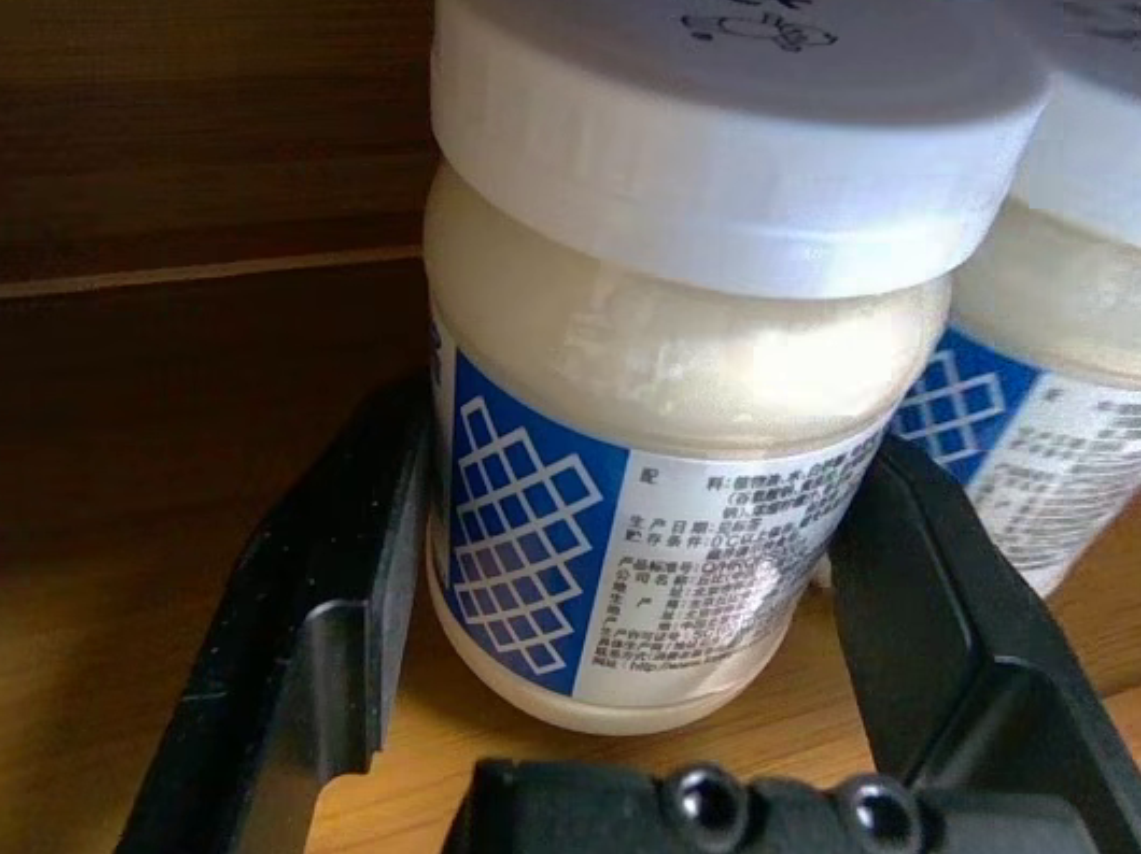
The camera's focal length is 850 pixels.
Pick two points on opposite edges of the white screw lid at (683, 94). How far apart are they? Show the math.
Real size ≈ 4.6 cm
Edges: (435, 45), (1015, 161)
Apparent size = √((1015 − 435)² + (161 − 45)²) = 591 px
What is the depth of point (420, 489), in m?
0.09
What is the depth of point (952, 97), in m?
0.06
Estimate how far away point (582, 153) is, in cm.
6.0
